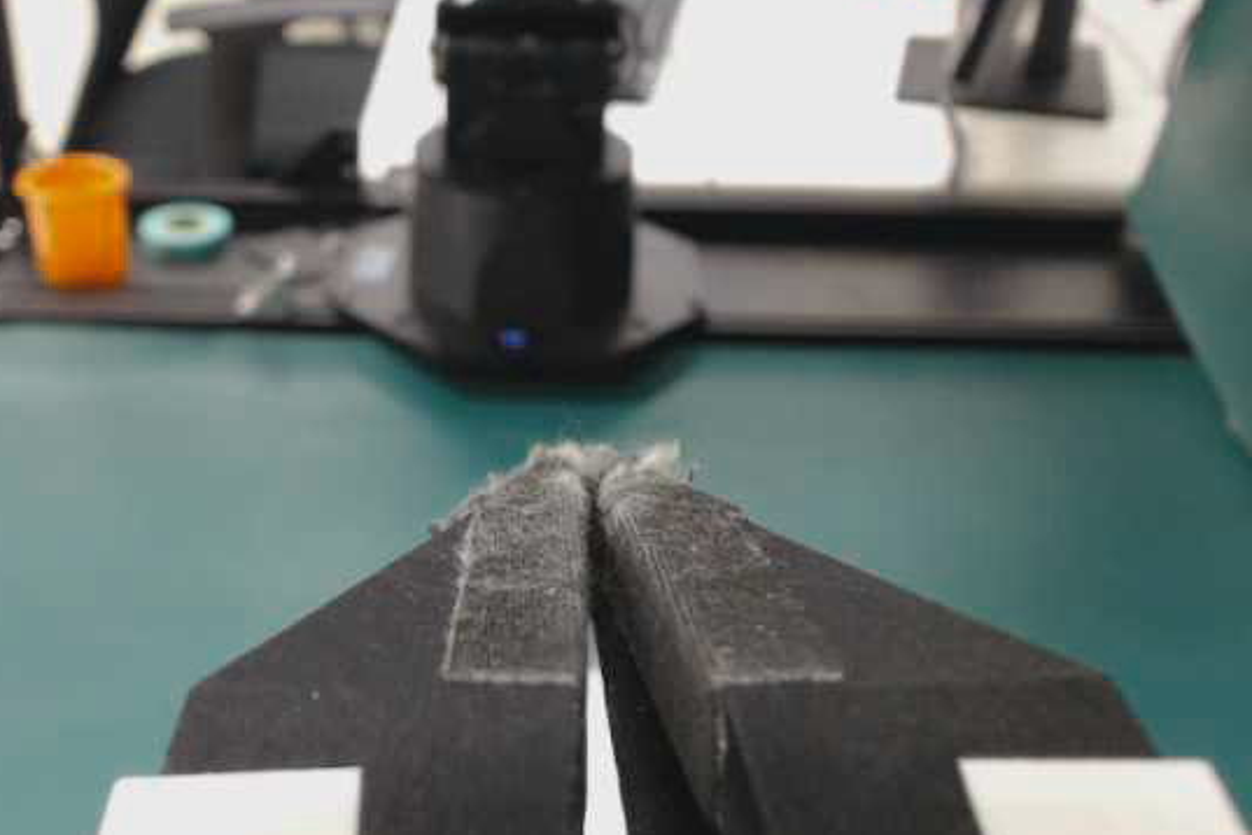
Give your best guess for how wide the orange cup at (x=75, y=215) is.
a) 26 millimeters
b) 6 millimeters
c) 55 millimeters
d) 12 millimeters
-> c
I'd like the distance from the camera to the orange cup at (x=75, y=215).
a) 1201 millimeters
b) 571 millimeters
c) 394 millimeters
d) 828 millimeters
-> d
